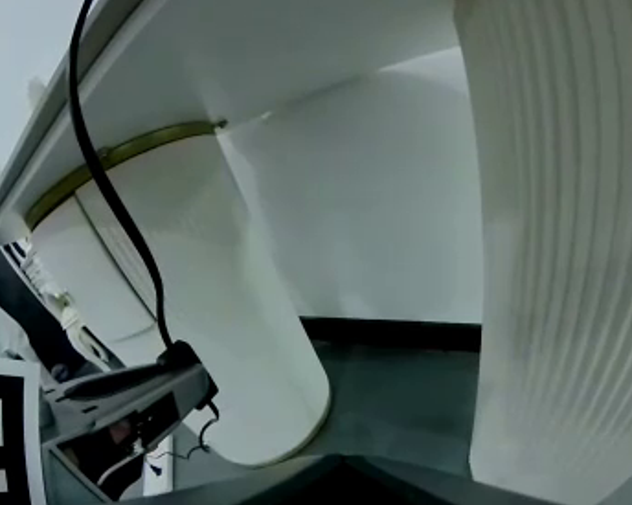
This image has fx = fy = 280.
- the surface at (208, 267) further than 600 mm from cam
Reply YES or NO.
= NO
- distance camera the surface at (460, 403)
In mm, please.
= 558
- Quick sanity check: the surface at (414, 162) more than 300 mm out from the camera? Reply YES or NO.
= YES
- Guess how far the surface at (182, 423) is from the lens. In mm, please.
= 788
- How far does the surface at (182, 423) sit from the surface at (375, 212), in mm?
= 906
